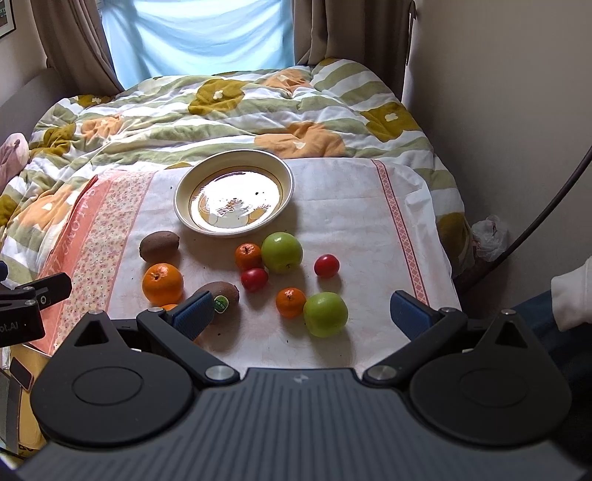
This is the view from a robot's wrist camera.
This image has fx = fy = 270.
(1) I'd like the distance from the camera to the surface at x=350, y=117.
A) 89.1 centimeters
B) 178.8 centimeters
C) 126.2 centimeters
D) 62.9 centimeters
Solution: A
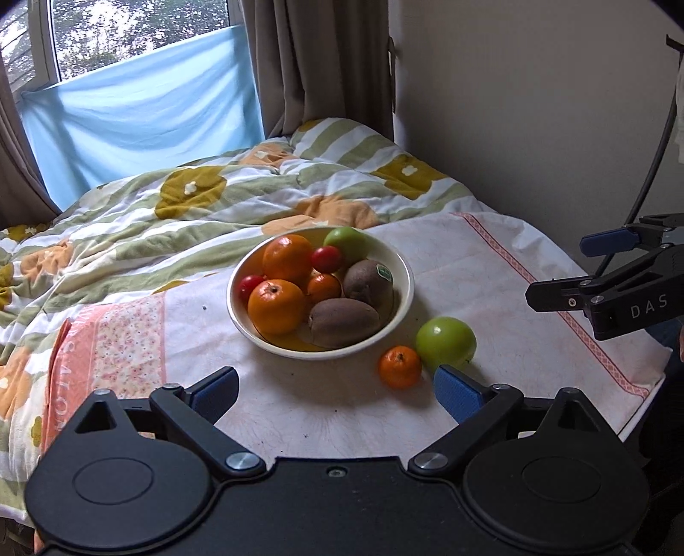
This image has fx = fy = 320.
(2) I'd like the distance from the camera to the surface at x=459, y=142.
A) 103.1 centimeters
B) 172.8 centimeters
Solution: A
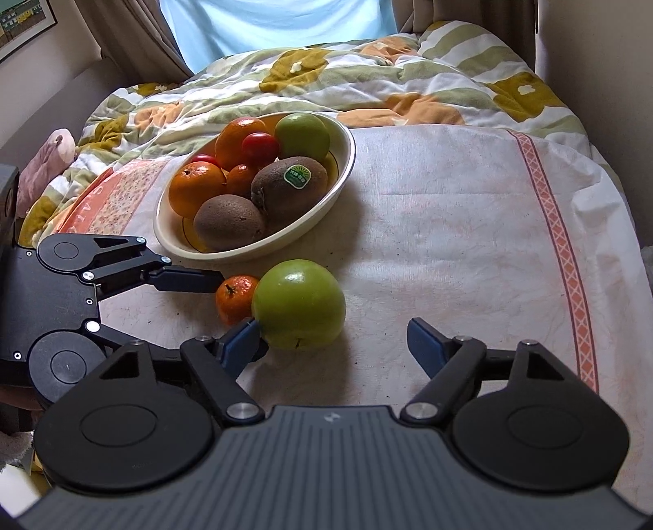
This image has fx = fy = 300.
(3) I'd like the distance from the camera to the surface at x=450, y=81.
A) 37.4 centimeters
B) 62.4 centimeters
Solution: B
